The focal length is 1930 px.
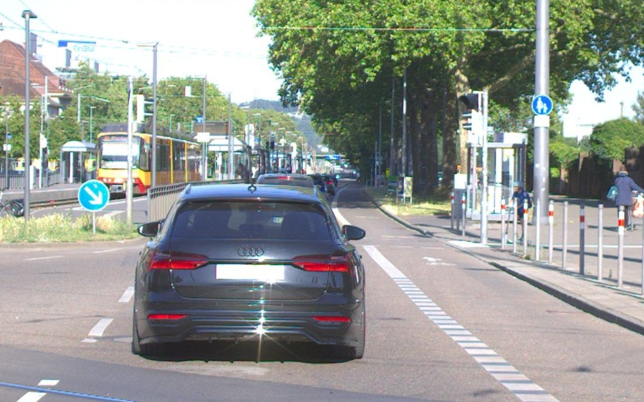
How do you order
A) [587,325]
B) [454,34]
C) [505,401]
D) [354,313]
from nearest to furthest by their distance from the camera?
[505,401] < [354,313] < [587,325] < [454,34]

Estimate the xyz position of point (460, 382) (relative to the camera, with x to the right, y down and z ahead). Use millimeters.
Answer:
(1029, 1337, 14335)

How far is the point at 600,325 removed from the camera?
20.9m

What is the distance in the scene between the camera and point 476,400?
42.9ft

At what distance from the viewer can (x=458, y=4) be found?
69.7 metres

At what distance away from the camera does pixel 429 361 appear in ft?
52.4

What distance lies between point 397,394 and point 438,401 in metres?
0.47

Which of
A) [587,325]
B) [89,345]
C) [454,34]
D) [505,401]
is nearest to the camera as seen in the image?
[505,401]

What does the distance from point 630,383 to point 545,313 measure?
332 inches

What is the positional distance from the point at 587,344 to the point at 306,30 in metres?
56.5

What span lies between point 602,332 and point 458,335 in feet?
6.13

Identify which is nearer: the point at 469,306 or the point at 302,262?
the point at 302,262

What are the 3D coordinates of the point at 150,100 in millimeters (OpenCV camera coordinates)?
(-3912, -2275, 43967)

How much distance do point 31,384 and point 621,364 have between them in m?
5.24

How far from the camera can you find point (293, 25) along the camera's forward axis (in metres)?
78.3

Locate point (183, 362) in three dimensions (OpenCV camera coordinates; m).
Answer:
(-1.09, 1.28, 15.36)

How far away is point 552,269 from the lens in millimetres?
31630

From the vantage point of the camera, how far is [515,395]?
13384 mm

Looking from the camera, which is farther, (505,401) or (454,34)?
(454,34)

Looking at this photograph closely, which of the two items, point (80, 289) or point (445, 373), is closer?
point (445, 373)

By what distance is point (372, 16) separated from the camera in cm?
7158

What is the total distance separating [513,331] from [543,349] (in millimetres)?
2113

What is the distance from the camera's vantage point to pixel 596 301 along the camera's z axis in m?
24.0
